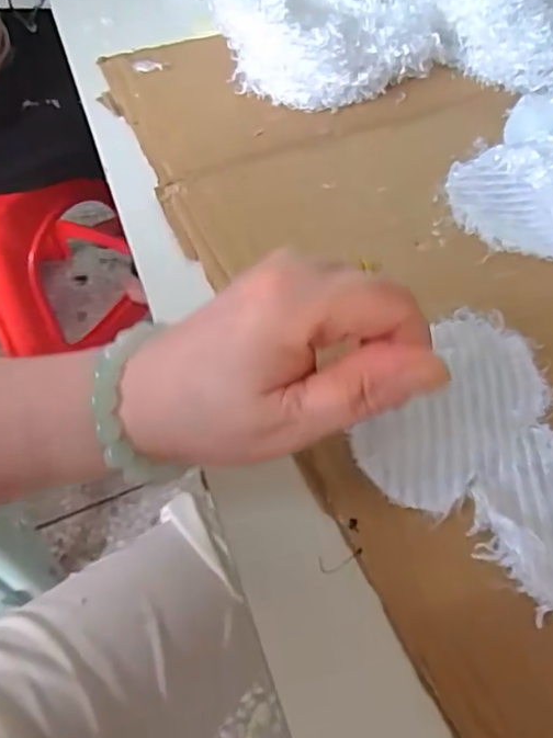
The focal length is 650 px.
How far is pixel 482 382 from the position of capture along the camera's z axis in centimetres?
29.9

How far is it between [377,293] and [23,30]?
101.1cm

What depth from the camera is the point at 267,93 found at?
18.68 inches

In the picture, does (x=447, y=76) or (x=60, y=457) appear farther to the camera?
(x=447, y=76)

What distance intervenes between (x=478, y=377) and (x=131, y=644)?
11.46 inches

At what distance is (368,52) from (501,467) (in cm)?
33.6

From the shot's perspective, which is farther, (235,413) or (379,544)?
(379,544)

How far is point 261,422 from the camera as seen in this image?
0.21 metres

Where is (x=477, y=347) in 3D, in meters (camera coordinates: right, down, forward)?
(0.098, -0.012, 0.309)

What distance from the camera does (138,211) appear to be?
421mm

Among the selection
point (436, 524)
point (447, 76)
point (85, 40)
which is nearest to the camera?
point (436, 524)

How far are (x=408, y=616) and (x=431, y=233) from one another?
0.707 feet

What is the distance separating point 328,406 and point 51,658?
313mm

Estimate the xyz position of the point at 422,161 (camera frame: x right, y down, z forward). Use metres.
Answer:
(0.101, -0.144, 0.420)

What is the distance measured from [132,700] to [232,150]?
0.35m

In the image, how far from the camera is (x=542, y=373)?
29.5 cm

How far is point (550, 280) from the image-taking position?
0.35 meters

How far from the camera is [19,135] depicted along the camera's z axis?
0.93m

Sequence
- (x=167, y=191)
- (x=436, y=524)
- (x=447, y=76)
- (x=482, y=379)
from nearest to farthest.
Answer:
1. (x=436, y=524)
2. (x=482, y=379)
3. (x=167, y=191)
4. (x=447, y=76)

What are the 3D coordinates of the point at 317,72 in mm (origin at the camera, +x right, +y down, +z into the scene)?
(31, -223, 454)

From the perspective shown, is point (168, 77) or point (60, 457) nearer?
point (60, 457)

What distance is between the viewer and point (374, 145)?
0.44 metres

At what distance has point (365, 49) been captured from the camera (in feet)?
1.50
